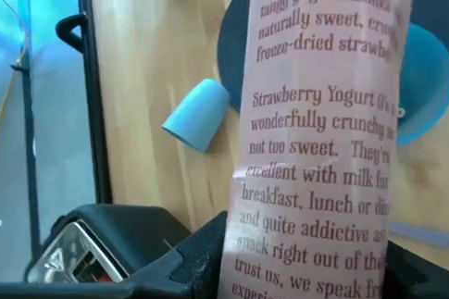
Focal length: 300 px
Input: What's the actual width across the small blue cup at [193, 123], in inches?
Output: Approximately 2.6 in.
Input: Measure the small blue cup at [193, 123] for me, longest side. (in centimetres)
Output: Approximately 10.7 cm.
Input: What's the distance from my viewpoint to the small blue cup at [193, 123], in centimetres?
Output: Approximately 43.6 cm.
